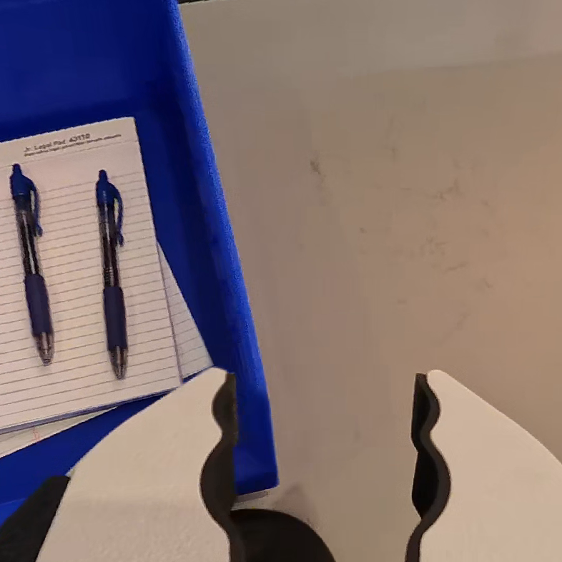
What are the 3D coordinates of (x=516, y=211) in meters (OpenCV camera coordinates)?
(0.147, -0.038, 0.364)

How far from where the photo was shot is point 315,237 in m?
0.37

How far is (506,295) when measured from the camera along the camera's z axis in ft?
1.09

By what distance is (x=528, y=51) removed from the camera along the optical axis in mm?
439

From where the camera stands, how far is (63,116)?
1.403 feet

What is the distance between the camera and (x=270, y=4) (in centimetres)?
48.8

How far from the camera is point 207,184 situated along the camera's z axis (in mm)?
288

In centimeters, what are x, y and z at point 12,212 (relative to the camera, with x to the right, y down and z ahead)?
(-16.2, -3.4, 38.6)

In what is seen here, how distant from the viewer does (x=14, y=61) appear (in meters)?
0.40

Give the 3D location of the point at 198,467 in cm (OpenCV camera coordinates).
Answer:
(-1.4, 3.2, 9.2)

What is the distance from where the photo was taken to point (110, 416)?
309 mm

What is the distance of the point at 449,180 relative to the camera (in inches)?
15.06
